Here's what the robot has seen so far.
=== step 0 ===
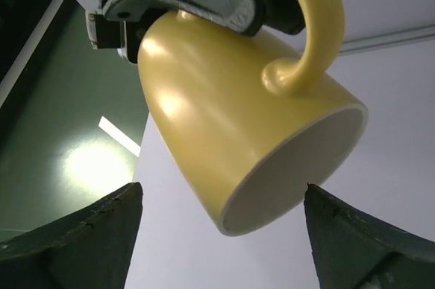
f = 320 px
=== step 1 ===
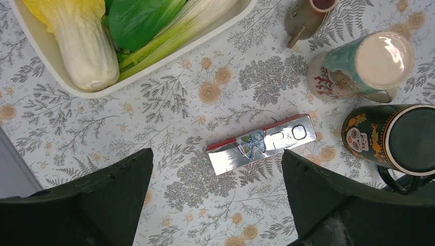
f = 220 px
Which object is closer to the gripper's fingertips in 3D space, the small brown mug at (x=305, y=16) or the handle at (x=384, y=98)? small brown mug
